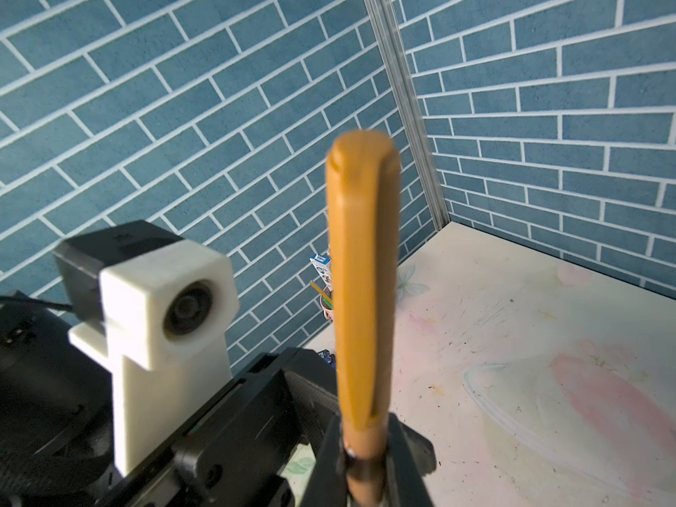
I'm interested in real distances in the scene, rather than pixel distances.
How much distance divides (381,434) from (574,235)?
1.881ft

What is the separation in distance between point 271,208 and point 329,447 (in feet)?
1.779

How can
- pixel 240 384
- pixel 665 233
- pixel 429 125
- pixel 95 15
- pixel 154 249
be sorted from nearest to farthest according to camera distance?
1. pixel 154 249
2. pixel 240 384
3. pixel 665 233
4. pixel 95 15
5. pixel 429 125

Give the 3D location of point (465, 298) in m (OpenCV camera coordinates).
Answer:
(0.256, 0.085, 0.548)

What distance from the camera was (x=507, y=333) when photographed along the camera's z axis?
0.458 meters

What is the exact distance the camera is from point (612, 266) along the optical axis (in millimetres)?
437

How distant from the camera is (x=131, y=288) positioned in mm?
81

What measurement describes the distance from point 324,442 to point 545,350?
18.68 inches

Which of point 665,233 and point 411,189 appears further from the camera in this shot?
point 411,189

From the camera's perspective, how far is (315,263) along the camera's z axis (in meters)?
0.520

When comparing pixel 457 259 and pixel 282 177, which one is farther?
pixel 457 259

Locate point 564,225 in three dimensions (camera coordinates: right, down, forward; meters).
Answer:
(0.400, -0.046, 0.476)

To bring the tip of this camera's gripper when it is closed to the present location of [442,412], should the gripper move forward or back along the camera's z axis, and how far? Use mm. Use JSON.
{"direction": "forward", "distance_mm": 327}

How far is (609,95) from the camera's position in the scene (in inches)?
12.93

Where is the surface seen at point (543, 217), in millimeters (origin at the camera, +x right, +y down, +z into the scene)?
(381, -62, 504)

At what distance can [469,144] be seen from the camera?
1.848 feet

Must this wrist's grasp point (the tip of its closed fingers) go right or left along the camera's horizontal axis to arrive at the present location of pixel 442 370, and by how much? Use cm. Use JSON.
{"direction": "right", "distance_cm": 17.2}

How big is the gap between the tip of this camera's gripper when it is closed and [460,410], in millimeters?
400

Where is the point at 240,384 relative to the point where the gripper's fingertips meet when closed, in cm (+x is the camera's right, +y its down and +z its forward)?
(-5.5, 0.6, 4.9)

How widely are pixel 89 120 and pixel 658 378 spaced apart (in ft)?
2.734

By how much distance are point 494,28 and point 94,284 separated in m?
0.532

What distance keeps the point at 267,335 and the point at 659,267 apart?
0.712 metres

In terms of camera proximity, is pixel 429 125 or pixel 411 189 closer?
pixel 429 125

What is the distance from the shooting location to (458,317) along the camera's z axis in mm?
526

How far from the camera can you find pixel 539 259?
1.740 feet

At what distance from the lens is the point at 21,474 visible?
0.134 metres

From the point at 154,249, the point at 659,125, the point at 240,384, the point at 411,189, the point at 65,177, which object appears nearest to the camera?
the point at 154,249
